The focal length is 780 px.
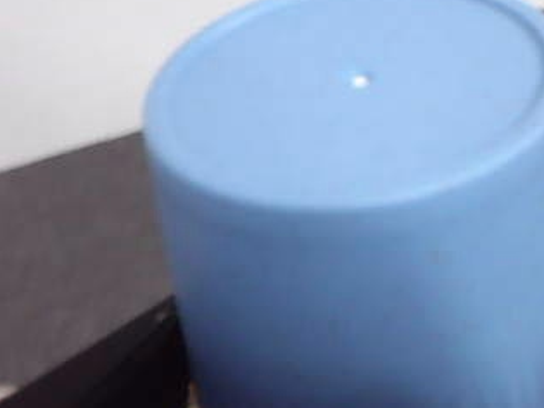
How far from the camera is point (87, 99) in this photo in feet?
2.230

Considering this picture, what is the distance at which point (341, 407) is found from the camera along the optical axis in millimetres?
93

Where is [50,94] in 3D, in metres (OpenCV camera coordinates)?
(-0.175, -0.089, 0.663)

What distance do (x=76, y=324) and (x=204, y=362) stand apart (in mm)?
450

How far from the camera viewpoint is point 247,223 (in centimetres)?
8.6

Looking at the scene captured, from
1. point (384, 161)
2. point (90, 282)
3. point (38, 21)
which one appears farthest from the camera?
point (38, 21)

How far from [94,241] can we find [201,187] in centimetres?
53.0

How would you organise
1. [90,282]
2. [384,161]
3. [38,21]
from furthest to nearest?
[38,21], [90,282], [384,161]

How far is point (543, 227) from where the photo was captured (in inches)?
3.50

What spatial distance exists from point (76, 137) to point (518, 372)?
0.637 metres

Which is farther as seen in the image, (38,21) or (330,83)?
(38,21)

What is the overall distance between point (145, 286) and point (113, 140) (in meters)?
0.198

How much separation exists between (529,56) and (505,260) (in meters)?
0.026

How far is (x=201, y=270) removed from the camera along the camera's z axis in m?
0.096

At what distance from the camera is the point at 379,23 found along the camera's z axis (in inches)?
4.12

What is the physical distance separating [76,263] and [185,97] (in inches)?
19.87

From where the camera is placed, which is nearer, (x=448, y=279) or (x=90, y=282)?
(x=448, y=279)

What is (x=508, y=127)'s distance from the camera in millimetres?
85

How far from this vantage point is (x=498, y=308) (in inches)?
3.50

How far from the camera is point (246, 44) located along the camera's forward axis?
0.352 feet

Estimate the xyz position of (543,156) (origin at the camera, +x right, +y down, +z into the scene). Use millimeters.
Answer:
(31, -5, 85)

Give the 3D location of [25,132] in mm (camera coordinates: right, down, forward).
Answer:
(-196, -59, 673)
